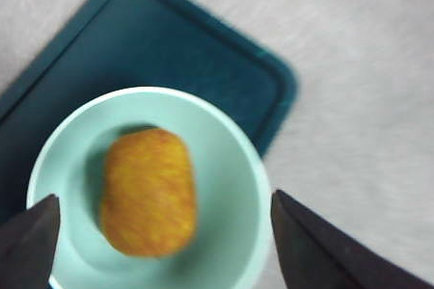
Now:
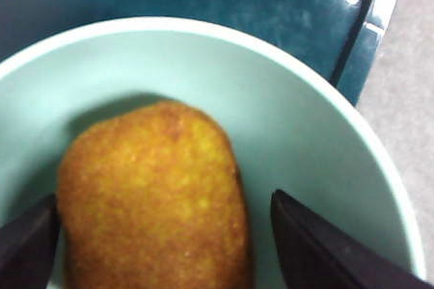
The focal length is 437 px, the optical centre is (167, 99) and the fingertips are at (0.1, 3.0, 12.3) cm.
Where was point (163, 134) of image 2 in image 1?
[158, 140]
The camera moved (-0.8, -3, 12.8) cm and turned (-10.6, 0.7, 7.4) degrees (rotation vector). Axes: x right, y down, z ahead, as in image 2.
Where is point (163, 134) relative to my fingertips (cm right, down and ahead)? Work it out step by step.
In image 1: (158, 140)
Lens distortion: small
Corrected for the turn = (158, 140) rotated by (10.6, -0.7, -7.4) degrees = (153, 60)
Shift in y = 60 - 134 = -74 px
Pixels from centre = 60 - 99 = -39 px
Depth = (focal length * move down - pixels from centre * move ahead) / shift = (437 * (-3) - (-39) * 12.8) / (-74) = (-1311 - (-499.2)) / (-74) = -811.8 / (-74) = 11.0 cm
Right of the camera = (x - centre x) * depth / focal length = (163 - 167) * 11.0 / 437 = -0.1 cm
Down from the camera = (y - centre y) * depth / focal length = (134 - 99) * 11.0 / 437 = 0.9 cm
Offset = (right, down, depth) - fingertips = (-0.1, 0.9, 11.0) - (0.1, 3.0, 12.3) = (-0.2, -2.1, -1.3) cm
Would closing now pinch that exact spot? no
